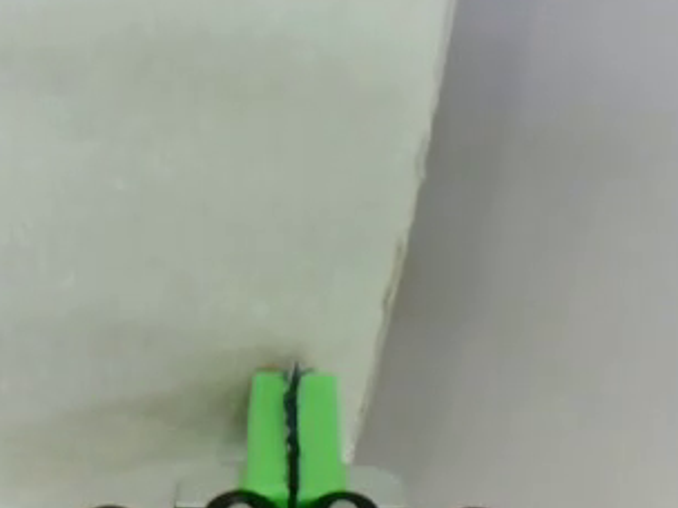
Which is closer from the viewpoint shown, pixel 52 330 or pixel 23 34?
pixel 23 34

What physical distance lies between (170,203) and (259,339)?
0.110 feet

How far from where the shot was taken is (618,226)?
0.223 metres

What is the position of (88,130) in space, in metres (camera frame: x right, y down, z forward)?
(-0.044, -0.022, 0.134)

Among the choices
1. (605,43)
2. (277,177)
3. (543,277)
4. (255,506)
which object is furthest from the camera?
(543,277)

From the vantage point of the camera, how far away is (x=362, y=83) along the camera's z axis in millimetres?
143

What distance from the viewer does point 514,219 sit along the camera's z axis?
219mm

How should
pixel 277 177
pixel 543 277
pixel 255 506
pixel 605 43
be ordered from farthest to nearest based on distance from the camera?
1. pixel 543 277
2. pixel 605 43
3. pixel 277 177
4. pixel 255 506

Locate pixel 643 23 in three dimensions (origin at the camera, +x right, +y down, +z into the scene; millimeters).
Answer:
(85, -62, 202)

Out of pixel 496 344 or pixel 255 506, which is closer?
pixel 255 506

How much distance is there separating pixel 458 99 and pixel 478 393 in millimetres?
90

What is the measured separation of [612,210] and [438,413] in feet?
0.262

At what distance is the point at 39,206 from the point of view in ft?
0.448

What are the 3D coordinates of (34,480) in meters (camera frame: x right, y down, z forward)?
(-0.064, 0.050, 0.158)

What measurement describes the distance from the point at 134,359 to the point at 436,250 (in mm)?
97

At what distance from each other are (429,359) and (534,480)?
0.206 ft

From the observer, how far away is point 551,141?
0.696 feet

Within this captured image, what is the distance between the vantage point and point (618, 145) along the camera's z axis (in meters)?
0.215

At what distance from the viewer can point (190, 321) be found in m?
0.152

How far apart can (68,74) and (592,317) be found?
0.169 m

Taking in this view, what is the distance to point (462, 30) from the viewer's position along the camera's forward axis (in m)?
0.199

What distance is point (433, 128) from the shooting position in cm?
20.7

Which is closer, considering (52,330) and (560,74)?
(52,330)
